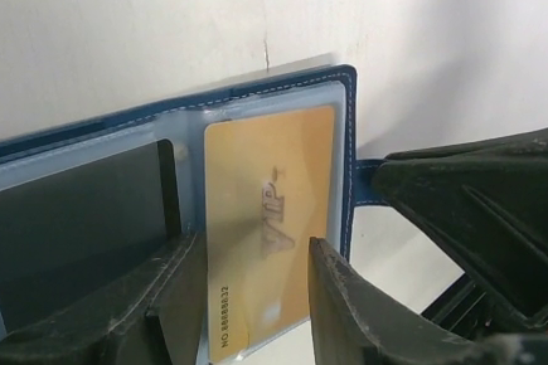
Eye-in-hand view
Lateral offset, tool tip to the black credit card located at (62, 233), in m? 0.047 to the left
